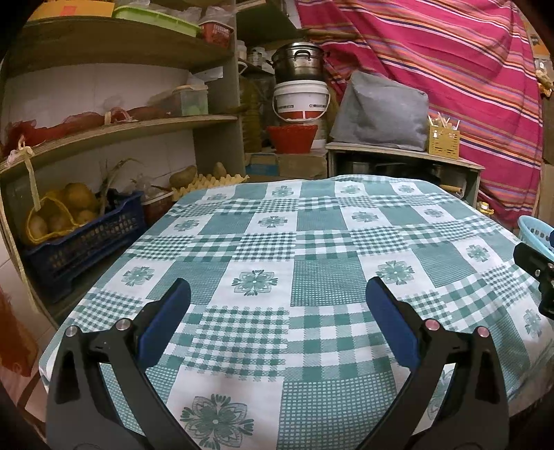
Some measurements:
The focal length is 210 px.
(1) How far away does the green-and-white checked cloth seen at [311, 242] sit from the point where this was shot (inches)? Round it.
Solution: 11 inches
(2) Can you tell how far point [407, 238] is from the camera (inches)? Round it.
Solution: 11 inches
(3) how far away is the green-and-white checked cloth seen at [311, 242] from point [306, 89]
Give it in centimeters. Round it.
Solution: 93 centimeters
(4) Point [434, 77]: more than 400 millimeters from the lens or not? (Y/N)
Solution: Y
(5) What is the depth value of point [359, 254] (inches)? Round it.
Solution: 10 inches
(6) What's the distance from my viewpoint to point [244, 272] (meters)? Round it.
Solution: 0.24 meters
